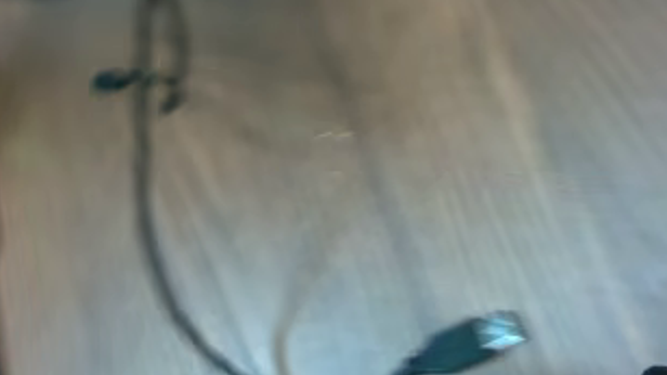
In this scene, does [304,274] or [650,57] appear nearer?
[650,57]

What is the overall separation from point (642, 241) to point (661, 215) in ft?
0.039

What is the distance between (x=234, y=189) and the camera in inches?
14.65

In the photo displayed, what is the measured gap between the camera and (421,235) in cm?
31.4

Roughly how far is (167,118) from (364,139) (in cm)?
13.3

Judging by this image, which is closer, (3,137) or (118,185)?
(118,185)

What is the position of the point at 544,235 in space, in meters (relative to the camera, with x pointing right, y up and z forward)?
(0.083, -0.018, 0.287)

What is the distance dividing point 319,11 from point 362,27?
2.9cm

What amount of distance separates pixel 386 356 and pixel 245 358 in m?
0.077

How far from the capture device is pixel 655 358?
26.1 cm

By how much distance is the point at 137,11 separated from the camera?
0.436 meters

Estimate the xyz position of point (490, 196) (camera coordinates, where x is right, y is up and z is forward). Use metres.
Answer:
(0.065, -0.003, 0.301)

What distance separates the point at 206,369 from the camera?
14.26 inches

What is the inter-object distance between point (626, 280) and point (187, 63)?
26.0 cm

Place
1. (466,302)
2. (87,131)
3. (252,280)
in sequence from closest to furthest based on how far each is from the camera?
(466,302)
(252,280)
(87,131)

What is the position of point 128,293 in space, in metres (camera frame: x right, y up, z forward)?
(-0.117, -0.060, 0.399)

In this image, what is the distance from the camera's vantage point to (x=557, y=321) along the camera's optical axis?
280 mm

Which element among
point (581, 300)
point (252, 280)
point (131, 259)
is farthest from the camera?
point (131, 259)

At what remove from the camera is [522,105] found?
0.983 ft

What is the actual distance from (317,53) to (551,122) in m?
0.125

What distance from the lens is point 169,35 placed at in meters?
0.417

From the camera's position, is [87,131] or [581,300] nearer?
[581,300]

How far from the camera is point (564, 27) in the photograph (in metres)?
0.296
